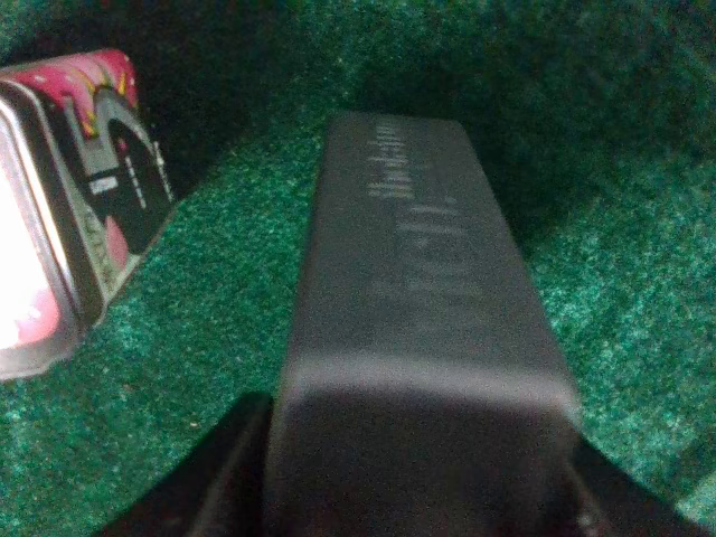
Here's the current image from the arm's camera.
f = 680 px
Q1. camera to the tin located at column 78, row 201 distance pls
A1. 10.7 cm

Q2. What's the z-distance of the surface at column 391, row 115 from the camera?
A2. 16.4 cm

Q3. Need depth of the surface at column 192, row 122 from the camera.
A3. 17.1 cm

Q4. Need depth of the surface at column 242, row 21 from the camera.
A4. 16.4 cm

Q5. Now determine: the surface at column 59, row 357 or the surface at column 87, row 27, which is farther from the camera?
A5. the surface at column 87, row 27

